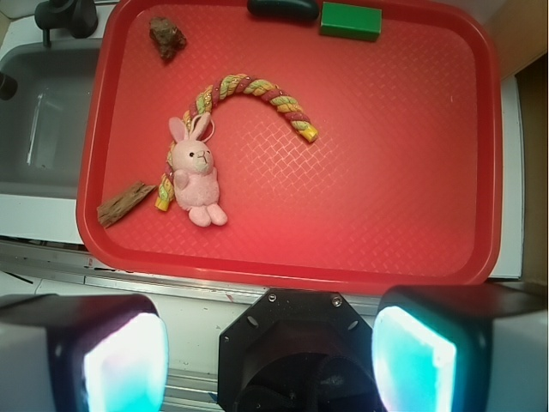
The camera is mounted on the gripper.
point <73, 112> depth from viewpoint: 12 inches
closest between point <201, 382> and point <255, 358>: point <255, 358>
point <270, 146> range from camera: 11 inches
